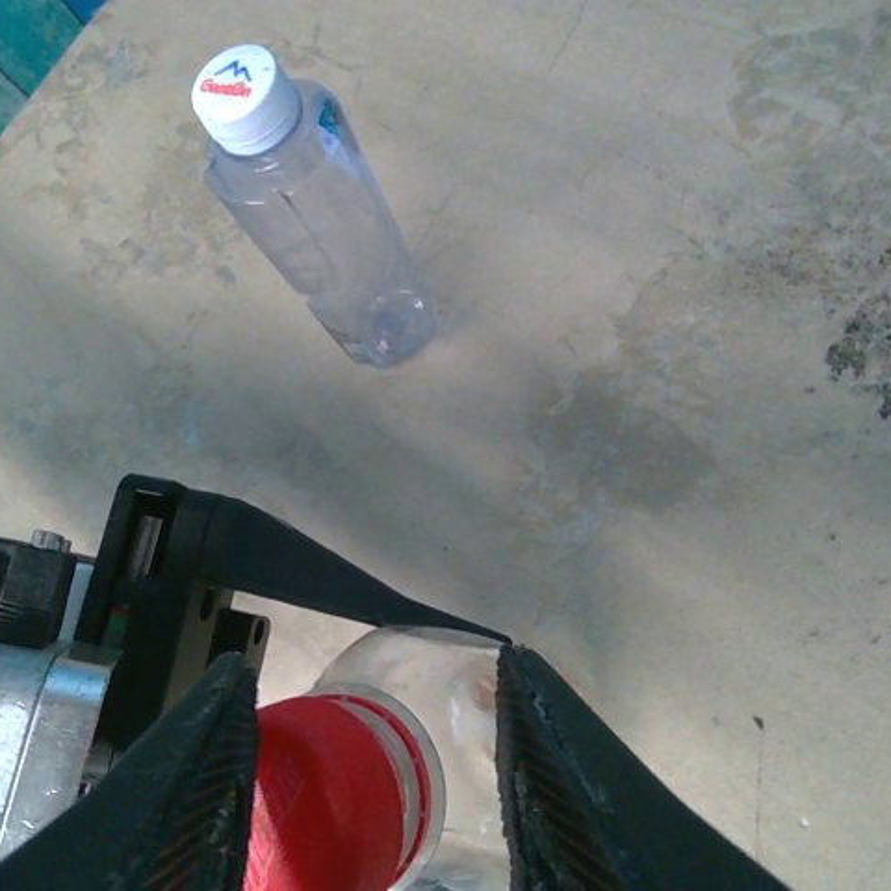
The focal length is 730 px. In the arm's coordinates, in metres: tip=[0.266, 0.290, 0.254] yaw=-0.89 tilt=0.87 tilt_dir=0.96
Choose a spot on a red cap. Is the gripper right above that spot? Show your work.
Red cap: pixel (333, 802)
Where the gripper would land: (557, 695)
Error right in the image ≈ -0.008 m
Error up in the image ≈ -0.014 m
Image right, in the arm's axes = (cos(yaw), sin(yaw)) = (cos(-0.89), sin(-0.89)) = (0.629, -0.777)
Image up, in the arm's axes = (-sin(yaw), cos(yaw)) = (0.777, 0.629)
Move = error right × image right + error up × image up = -0.008 × (0.629, -0.777) + (-0.014) × (0.777, 0.629) = (-0.016, -0.003) m
Goal = tip + move = (0.266, 0.290) + (-0.016, -0.003) = (0.250, 0.287) m
Length of the move = √((-0.016)² + (-0.003)²) = 0.016 m
Lined up (within 0.02 m)? 0.016 < 0.02, so yes
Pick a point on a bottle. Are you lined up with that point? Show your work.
Bottle: pixel (286, 167)
Where the gripper would land: (557, 695)
Error right in the image ≈ -0.063 m
Error up in the image ≈ 0.172 m
Image right, in the arm's axes = (cos(yaw), sin(yaw)) = (cos(-0.89), sin(-0.89)) = (0.629, -0.777)
Image up, in the arm's axes = (-sin(yaw), cos(yaw)) = (0.777, 0.629)
Move = error right × image right + error up × image up = -0.063 × (0.629, -0.777) + 0.172 × (0.777, 0.629) = (0.094, 0.157) m
Goal = tip + move = (0.266, 0.290) + (0.094, 0.157) = (0.360, 0.447) m
Length of the move = √(0.094² + 0.157²) = 0.183 m
Lined up (within 0.02 m)? 0.183 ≥ 0.02, so no
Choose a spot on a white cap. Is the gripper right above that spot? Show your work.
White cap: pixel (245, 101)
Where the gripper would land: (557, 695)
Error right in the image ≈ -0.065 m
Error up in the image ≈ 0.179 m
Image right, in the arm's axes = (cos(yaw), sin(yaw)) = (cos(-0.89), sin(-0.89)) = (0.629, -0.777)
Image up, in the arm's axes = (-sin(yaw), cos(yaw)) = (0.777, 0.629)
Move = error right × image right + error up × image up = -0.065 × (0.629, -0.777) + 0.179 × (0.777, 0.629) = (0.098, 0.163) m
Goal = tip + move = (0.266, 0.290) + (0.098, 0.163) = (0.364, 0.453) m
Length of the move = √(0.098² + 0.163²) = 0.190 m
Lined up (within 0.02 m)? 0.190 ≥ 0.02, so no
